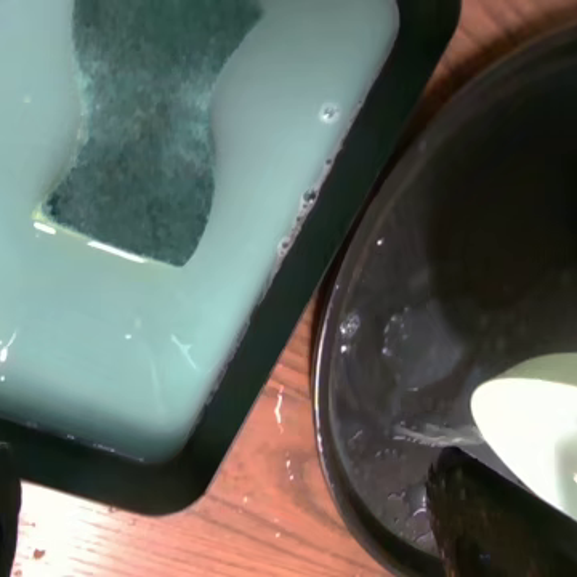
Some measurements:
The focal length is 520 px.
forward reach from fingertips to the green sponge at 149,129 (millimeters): 163
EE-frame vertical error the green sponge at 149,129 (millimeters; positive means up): +35
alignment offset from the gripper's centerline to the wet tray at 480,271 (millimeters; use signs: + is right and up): +141, -45
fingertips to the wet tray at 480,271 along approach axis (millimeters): 192
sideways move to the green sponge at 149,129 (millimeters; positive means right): -32
